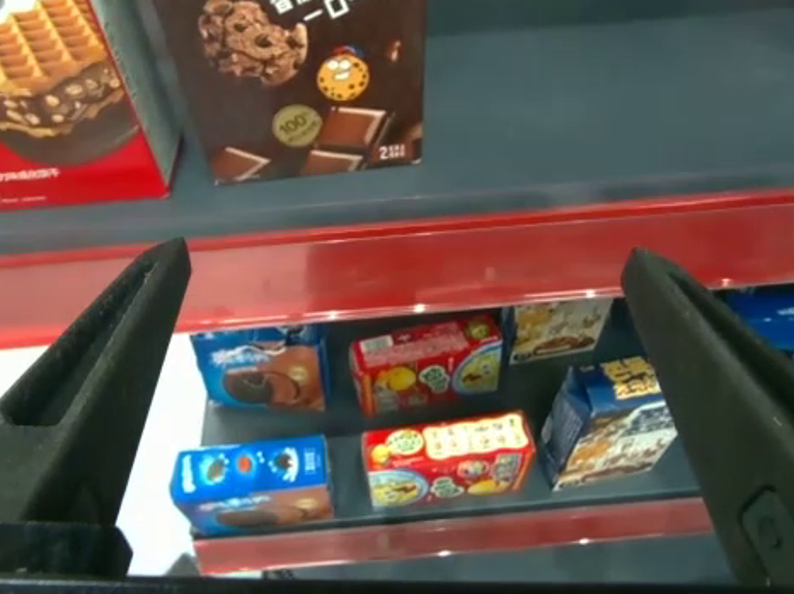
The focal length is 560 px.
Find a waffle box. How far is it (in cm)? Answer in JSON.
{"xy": [299, 51], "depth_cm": 19.0}
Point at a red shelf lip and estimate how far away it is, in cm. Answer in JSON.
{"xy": [655, 518], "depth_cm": 51.4}
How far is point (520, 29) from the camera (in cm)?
29.7
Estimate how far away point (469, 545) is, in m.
0.520
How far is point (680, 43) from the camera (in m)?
0.280
